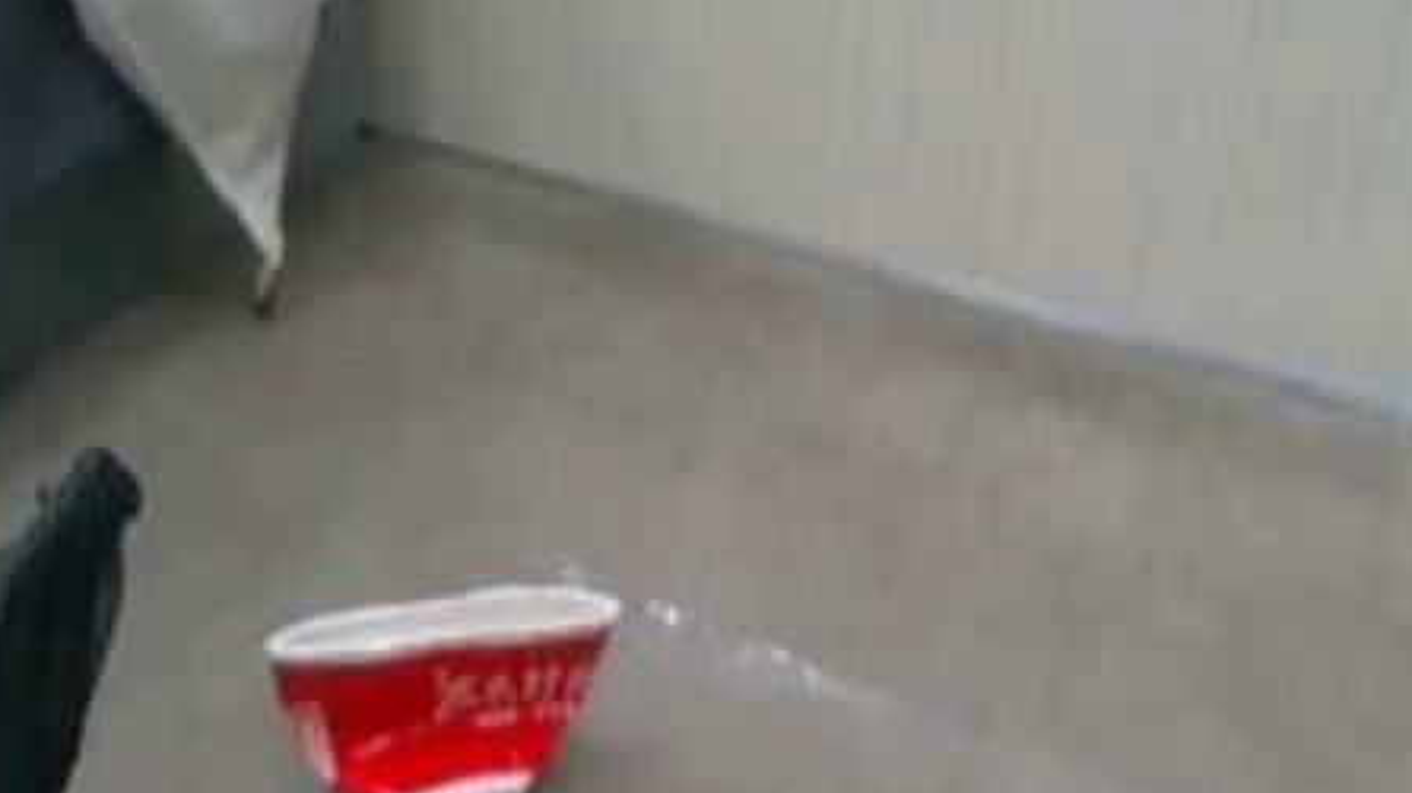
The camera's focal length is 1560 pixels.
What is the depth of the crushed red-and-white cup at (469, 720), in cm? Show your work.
Actual size ≈ 13.2 cm
Edge pixels: (303, 745), (583, 703)
Size in pixels = √((583 - 303)² + (745 - 703)²) = 283 px
Distance from the camera = focal length × actual size / size in pixels = 1560 × 13.2 / 283 = 72.8 cm
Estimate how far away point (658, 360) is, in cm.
109.8
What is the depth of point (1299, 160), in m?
1.073
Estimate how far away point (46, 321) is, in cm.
101.6
